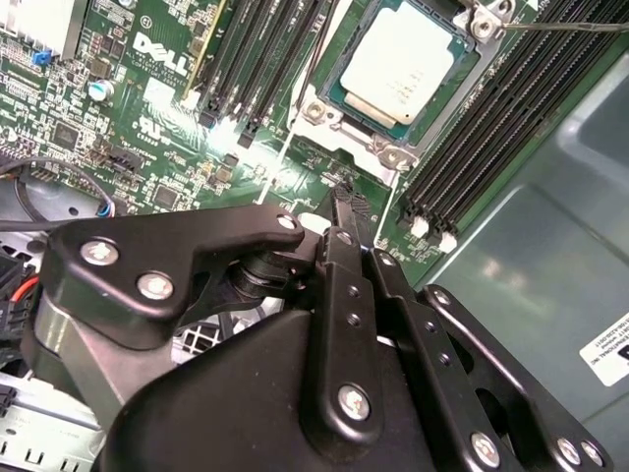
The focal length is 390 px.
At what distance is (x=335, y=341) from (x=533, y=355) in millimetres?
124

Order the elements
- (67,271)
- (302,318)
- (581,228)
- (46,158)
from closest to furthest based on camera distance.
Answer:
(67,271)
(302,318)
(581,228)
(46,158)

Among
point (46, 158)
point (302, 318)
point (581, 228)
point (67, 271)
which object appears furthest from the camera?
point (46, 158)

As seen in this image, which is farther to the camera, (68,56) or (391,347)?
(68,56)

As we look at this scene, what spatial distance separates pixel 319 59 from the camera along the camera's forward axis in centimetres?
18.4

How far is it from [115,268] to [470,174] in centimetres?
19.2

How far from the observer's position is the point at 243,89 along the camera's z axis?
0.189 meters

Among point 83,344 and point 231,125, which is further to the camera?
point 231,125

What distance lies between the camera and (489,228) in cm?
21.9

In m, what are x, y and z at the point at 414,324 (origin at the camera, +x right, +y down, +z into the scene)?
(0.024, 0.022, 0.093)

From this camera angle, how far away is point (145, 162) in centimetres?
21.1

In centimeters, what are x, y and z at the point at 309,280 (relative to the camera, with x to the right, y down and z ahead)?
(-0.1, 1.4, 11.4)

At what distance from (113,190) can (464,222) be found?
20.3 cm

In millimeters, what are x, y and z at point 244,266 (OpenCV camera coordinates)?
(-19, 9, 108)

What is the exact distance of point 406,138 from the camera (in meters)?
0.200

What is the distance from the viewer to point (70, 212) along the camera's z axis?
241 millimetres

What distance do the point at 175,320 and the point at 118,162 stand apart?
172mm

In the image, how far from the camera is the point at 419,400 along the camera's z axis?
7.8 cm

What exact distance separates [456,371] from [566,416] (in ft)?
0.110

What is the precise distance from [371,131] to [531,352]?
125mm

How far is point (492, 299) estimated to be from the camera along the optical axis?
0.193 meters

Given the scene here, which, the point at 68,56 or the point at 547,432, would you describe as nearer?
the point at 547,432

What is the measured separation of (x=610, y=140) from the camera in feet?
0.580
